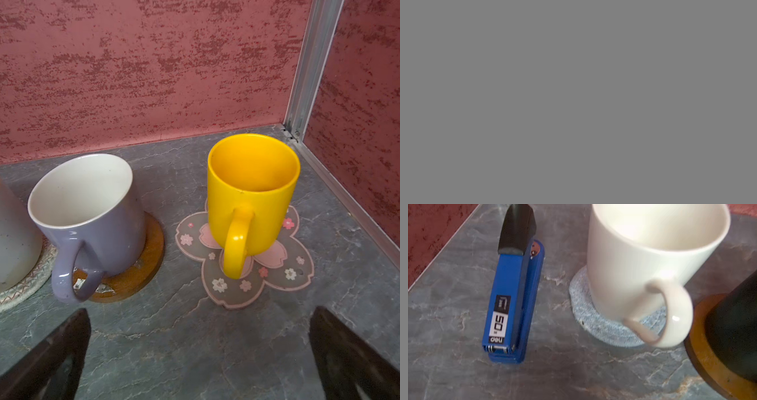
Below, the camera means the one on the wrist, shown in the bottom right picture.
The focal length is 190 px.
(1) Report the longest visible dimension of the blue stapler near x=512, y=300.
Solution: 15.1 cm
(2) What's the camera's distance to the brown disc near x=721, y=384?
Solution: 16.6 cm
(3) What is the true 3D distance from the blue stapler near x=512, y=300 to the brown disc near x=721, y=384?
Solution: 19.4 cm
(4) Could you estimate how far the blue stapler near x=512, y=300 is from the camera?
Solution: 16.6 cm
